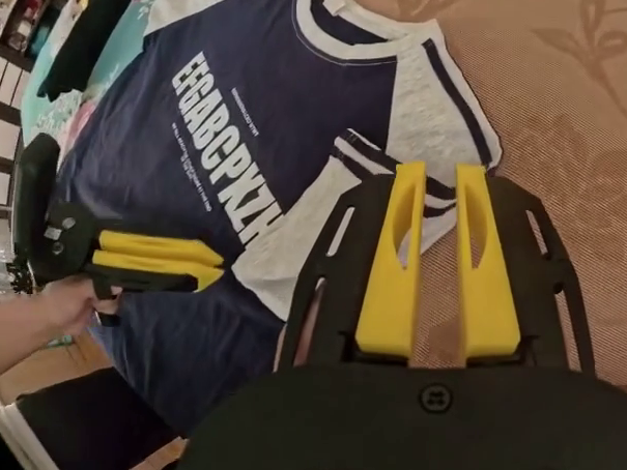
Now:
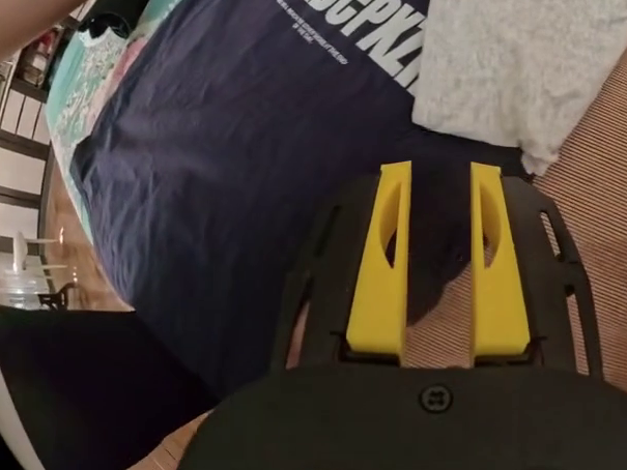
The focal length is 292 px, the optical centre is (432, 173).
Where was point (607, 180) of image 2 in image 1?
hidden
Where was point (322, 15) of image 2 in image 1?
[199, 155]
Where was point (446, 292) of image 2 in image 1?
hidden
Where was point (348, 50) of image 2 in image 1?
[212, 199]
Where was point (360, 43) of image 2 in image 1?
[219, 196]
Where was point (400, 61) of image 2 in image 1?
[242, 222]
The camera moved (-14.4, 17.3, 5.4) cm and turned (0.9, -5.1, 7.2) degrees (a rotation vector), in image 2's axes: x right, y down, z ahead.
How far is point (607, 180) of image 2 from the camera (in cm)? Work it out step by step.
In image 1: hidden, so can't triangulate
Estimated depth ≈ 19.6 cm
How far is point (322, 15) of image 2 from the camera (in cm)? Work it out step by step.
In image 1: (199, 155)
Lens distortion: too large to triangulate
Estimated depth ≈ 25.5 cm
